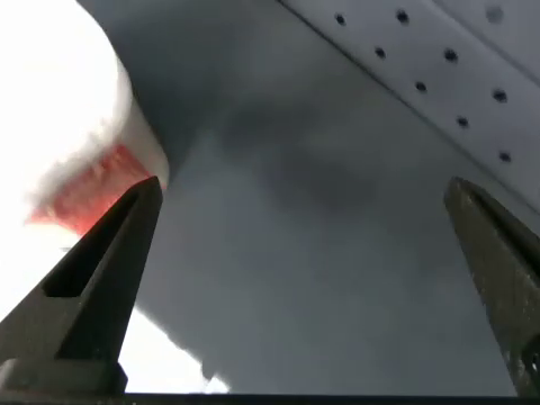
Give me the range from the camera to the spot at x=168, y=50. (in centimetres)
Depth: 17.8 centimetres.
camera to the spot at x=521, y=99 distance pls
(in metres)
0.125 metres.
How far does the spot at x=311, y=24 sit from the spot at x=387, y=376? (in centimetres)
Roughly 16.6 centimetres.
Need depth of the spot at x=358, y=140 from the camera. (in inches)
I'd say 7.1 inches.
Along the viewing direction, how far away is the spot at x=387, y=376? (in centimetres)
Maybe 16.1 centimetres.
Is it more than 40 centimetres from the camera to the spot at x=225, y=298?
no
